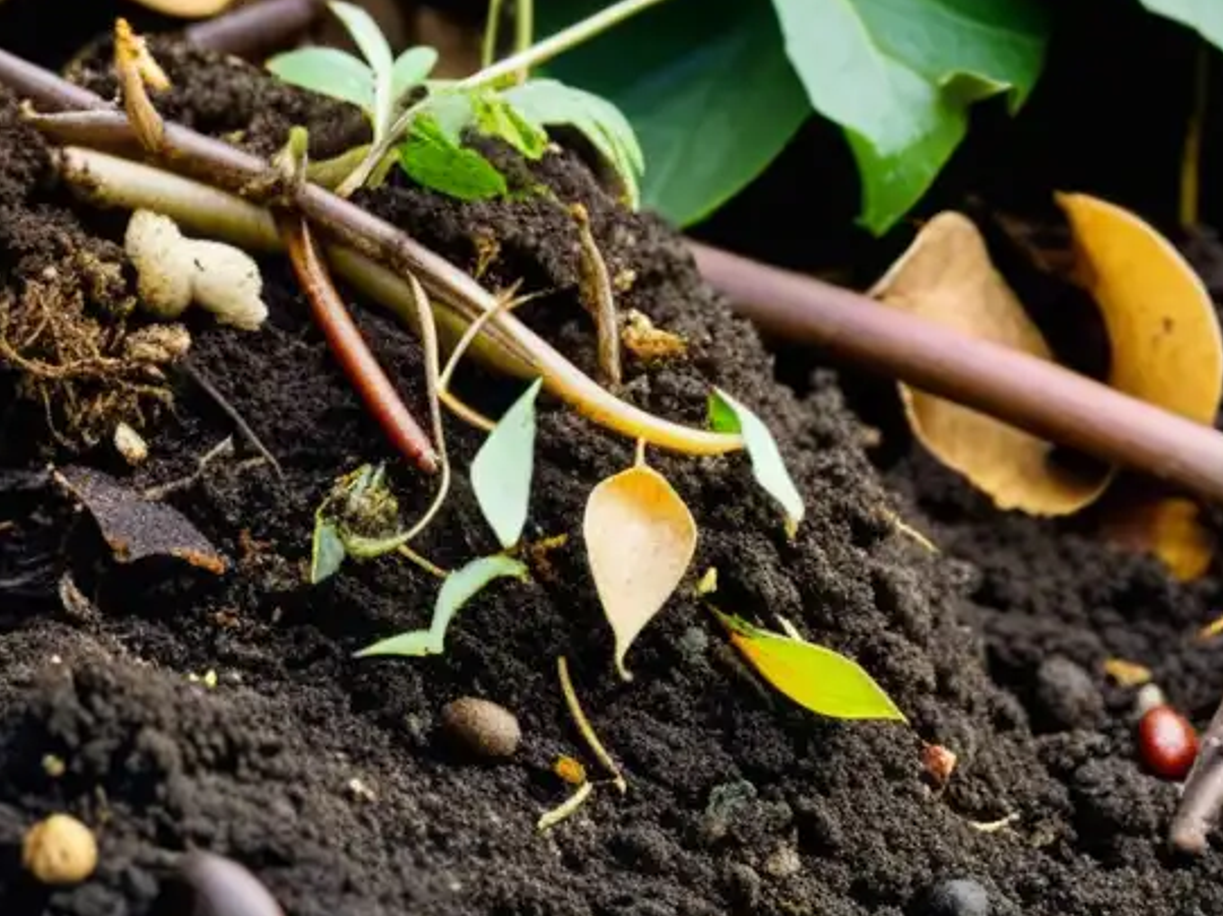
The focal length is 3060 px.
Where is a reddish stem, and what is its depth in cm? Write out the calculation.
Location: (353, 344)
Edges: (281, 215), (430, 473)
Apparent span = sqrt((430 - 281)^2 + (473 - 215)^2) = 298 px
Physical span ≈ 4.0 cm
Depth = focal length * physical span / apparent span = 3060 * 4.0 / 298 = 41.1 cm
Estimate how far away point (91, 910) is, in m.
0.354
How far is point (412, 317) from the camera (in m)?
0.417
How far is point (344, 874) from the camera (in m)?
0.367
